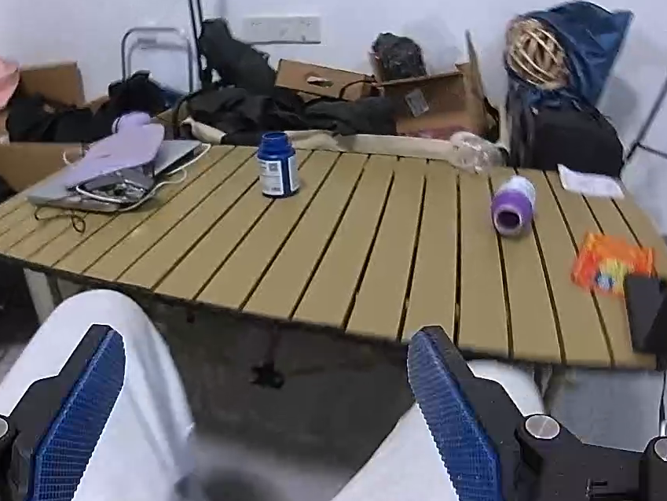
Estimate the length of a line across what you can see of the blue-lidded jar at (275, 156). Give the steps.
Real size ≈ 10.7 cm
Opposite edges: (272, 131), (281, 197)
Apparent size = sqrt((281 - 272)^2 + (197 - 131)^2) = 67 px
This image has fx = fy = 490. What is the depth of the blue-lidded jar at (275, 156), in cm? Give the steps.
Depth = focal length * real size / apparent size = 490 * 10.7 / 67 = 78.3 cm
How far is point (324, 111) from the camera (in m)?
1.021
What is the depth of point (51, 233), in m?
0.722
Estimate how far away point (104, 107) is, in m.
1.358
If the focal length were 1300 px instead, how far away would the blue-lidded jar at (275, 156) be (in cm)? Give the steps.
Depth = focal length * real size / apparent size = 1300 * 10.7 / 67 = 207.6 cm
